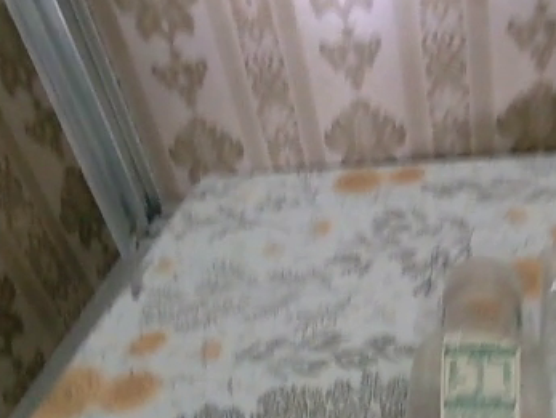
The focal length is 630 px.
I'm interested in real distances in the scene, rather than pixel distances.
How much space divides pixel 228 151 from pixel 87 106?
4.65 inches

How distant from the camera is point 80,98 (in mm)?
523

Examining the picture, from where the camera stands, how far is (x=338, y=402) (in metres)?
0.32

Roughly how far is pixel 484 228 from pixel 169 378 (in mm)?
225

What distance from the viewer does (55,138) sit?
518 millimetres

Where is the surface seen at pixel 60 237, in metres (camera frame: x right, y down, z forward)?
(-0.170, 0.024, 0.513)

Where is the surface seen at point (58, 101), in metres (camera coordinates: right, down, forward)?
(-0.170, -0.083, 0.517)

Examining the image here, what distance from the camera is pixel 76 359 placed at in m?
0.40

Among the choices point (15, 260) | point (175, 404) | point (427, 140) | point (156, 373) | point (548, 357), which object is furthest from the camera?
point (427, 140)

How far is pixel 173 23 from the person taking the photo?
1.662 ft

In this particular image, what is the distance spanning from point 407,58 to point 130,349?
11.38 inches

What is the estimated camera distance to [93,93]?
0.53 meters

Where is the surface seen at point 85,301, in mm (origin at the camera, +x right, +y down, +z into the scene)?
(-158, 78, 534)

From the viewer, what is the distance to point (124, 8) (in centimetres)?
51.0

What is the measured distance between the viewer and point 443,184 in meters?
0.47

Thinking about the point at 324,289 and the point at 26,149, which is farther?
the point at 26,149

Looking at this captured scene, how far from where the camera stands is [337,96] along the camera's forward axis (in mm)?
506

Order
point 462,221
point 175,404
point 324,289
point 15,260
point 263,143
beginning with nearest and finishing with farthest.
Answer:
point 175,404
point 324,289
point 462,221
point 15,260
point 263,143

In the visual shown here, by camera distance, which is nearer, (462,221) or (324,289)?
(324,289)

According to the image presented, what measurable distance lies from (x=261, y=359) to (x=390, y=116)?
0.787 feet

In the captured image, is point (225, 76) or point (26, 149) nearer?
point (26, 149)

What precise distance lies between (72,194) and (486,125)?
340 mm

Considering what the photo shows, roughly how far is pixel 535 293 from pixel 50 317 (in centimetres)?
35.6
